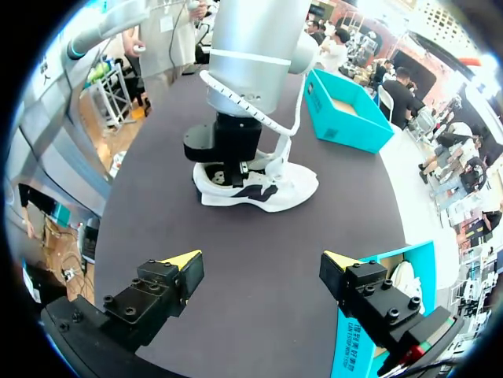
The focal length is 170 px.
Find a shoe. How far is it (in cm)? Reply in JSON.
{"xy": [275, 193], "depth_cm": 35.6}
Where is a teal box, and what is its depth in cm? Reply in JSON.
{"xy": [365, 130], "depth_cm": 46.7}
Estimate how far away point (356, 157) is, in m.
0.54
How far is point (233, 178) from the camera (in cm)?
25.1
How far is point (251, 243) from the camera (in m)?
0.35
